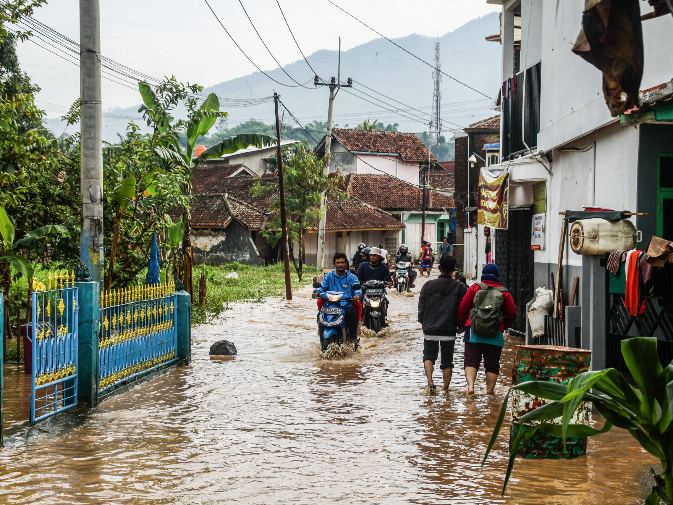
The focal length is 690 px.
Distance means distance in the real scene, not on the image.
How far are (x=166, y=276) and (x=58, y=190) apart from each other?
372 centimetres

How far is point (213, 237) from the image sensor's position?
39.0 metres

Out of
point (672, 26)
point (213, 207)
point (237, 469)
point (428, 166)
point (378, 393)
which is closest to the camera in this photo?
point (237, 469)

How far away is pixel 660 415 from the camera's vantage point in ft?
11.3

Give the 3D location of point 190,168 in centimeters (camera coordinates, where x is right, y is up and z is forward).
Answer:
(-347, 200, 1627)

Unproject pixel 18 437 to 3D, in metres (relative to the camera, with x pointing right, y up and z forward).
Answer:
(-3.02, -1.76, 6.48)

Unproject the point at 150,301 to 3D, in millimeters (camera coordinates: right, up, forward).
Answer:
(-2585, -686, 9498)

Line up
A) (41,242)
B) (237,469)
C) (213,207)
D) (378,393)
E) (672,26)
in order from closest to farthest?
1. (237,469)
2. (672,26)
3. (378,393)
4. (41,242)
5. (213,207)

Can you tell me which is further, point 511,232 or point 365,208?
point 365,208

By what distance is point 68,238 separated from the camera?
1144 cm

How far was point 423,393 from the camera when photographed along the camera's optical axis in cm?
902

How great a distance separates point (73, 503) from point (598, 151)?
8138 mm

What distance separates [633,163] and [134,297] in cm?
660

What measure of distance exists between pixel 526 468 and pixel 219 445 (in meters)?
2.80

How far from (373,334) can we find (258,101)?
17778 mm

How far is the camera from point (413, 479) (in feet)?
18.3

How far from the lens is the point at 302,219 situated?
36.5 m

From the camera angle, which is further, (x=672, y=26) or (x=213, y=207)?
(x=213, y=207)

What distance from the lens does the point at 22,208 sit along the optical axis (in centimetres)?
1103

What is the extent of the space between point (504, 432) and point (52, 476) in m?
4.35

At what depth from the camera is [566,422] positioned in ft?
9.18

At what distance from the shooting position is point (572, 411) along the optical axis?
2.83 metres

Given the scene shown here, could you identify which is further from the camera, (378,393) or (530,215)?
(530,215)
